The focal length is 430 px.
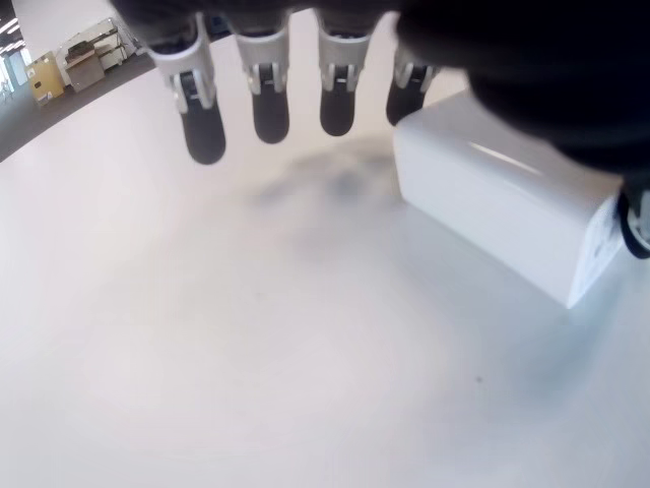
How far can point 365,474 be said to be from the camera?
0.071m

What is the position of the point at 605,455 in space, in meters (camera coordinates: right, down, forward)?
(0.054, 0.039, 0.057)

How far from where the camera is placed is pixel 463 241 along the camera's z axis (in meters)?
0.111

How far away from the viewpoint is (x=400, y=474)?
0.228 ft

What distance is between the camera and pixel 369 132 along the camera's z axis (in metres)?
0.174

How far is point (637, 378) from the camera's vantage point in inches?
2.61

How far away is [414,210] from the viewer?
4.97 inches

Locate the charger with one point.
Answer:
(508, 203)

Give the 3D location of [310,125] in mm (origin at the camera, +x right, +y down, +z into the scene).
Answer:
(-6, -59, 192)

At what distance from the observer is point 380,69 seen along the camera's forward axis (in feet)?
0.771

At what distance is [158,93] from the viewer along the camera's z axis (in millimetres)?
322
